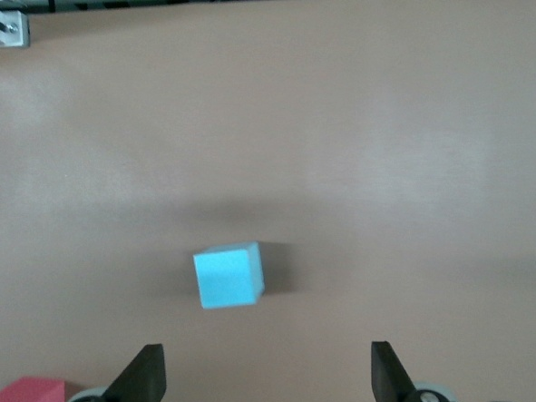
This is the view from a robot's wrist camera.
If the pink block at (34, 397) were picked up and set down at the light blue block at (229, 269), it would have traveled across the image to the right.
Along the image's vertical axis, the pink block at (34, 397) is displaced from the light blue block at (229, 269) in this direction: down.
